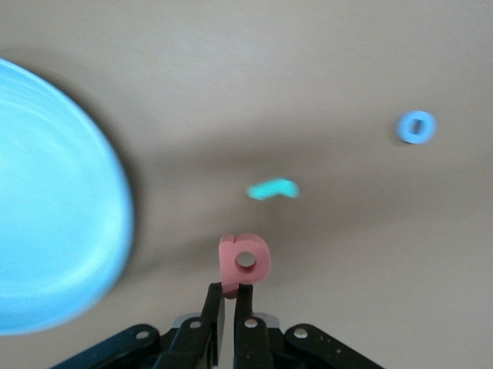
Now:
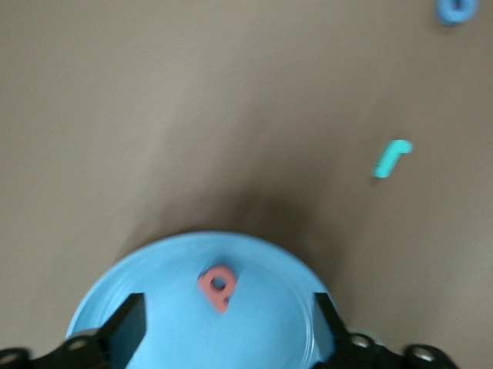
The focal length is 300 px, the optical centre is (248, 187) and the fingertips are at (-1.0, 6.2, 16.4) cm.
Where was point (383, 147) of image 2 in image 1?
[274, 177]
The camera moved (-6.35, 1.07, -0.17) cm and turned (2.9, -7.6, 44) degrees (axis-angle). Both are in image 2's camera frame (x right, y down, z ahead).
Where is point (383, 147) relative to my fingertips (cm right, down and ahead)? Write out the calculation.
In image 1: (274, 177)
Lens distortion: small
With the camera's turn undone = (274, 177) rotated by (-2.9, 7.6, -44) degrees = (302, 160)
Parallax in x = 302 - 383 = -81 px
Pixels from centre = 302 - 248 = 54 px
Depth = (focal length × move right - pixels from centre × move ahead) / parallax = (300 × (-6.35) - 54 × (-0.17)) / (-81) = (-1905 - (-9.18)) / (-81) = -1895.82 / (-81) = 23.4 cm
Right of the camera = (x - centre x) × depth / focal length = (383 - 248) × 23.4 / 300 = 10.5 cm
Down from the camera = (y - centre y) × depth / focal length = (147 - 187) × 23.4 / 300 = -3.1 cm
From the fingertips = (right, down, depth) - fingertips = (10.5, -3.1, 23.4) - (-1.0, 6.2, 16.4) = (11.5, -9.3, 7.0) cm
Between the fingers? no
